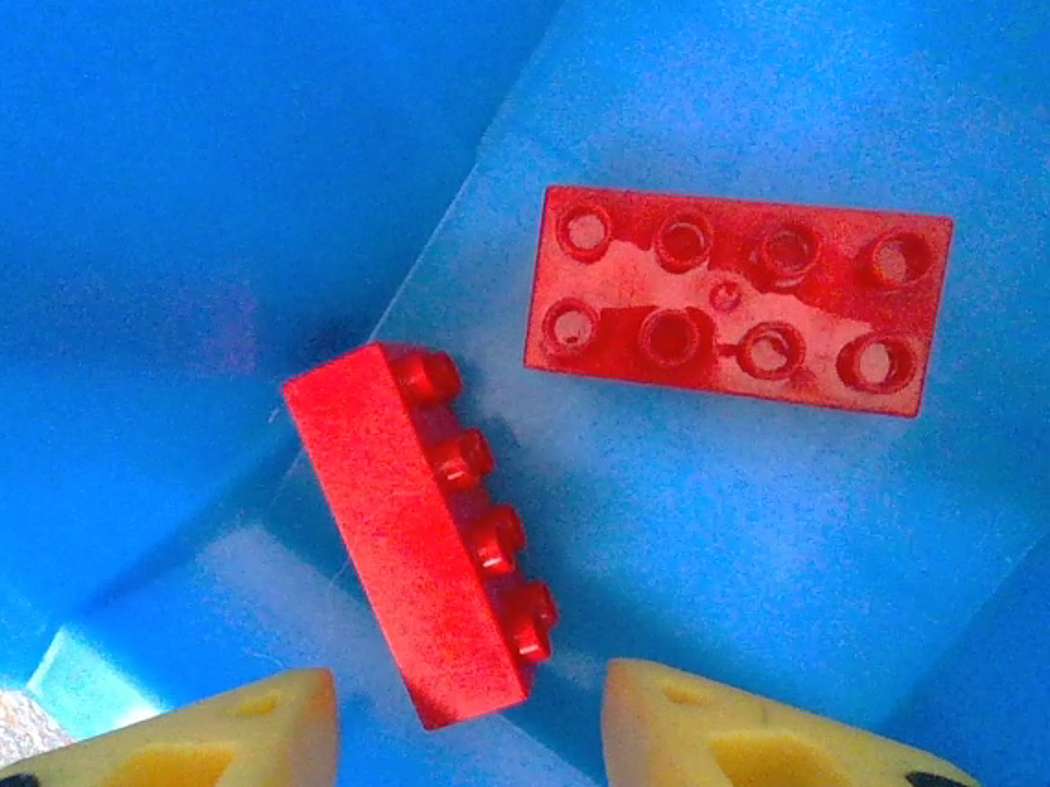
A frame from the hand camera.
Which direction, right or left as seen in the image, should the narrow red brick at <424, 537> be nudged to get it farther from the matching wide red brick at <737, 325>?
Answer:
left
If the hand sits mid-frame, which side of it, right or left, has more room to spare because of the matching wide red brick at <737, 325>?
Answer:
left
